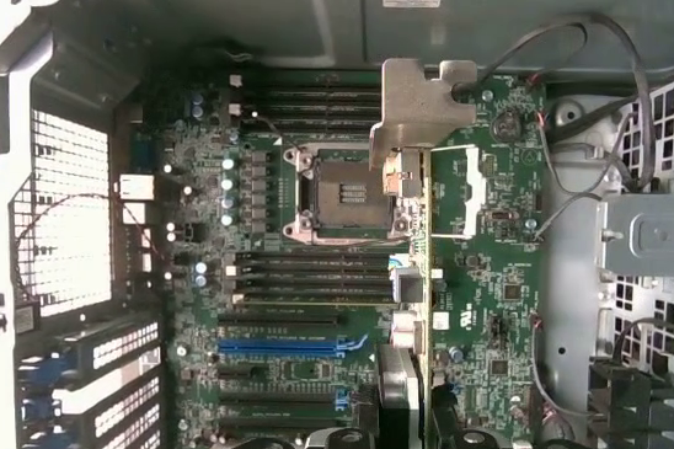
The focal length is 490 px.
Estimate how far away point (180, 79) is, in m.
0.357
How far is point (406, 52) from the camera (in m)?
0.328
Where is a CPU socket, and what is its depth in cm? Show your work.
Location: (344, 208)
Edge pixels: (345, 143), (345, 244)
Apparent size = 244 − 143 = 101 px
Real size ≈ 7.5 cm
Distance = focal length × real size ÷ apparent size = 490 × 7.5 ÷ 101 = 36.4 cm
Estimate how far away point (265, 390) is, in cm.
37.3
